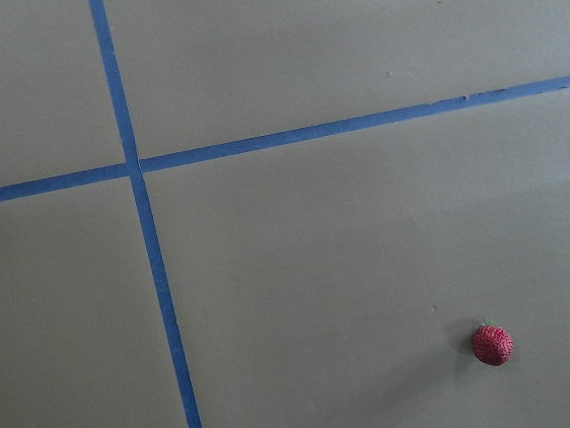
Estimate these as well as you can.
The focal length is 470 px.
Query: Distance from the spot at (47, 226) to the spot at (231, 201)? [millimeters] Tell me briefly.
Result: The spot at (47, 226) lies at a distance from the spot at (231, 201) of about 134 mm.
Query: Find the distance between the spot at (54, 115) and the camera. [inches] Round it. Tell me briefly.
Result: The spot at (54, 115) sits 13 in from the camera.
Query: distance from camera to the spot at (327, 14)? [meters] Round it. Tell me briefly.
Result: The spot at (327, 14) has a depth from the camera of 0.37 m.
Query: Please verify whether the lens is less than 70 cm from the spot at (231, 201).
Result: Yes
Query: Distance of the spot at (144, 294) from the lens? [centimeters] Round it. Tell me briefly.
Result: Looking through the camera, the spot at (144, 294) is about 35 cm away.
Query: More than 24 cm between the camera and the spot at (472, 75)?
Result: Yes
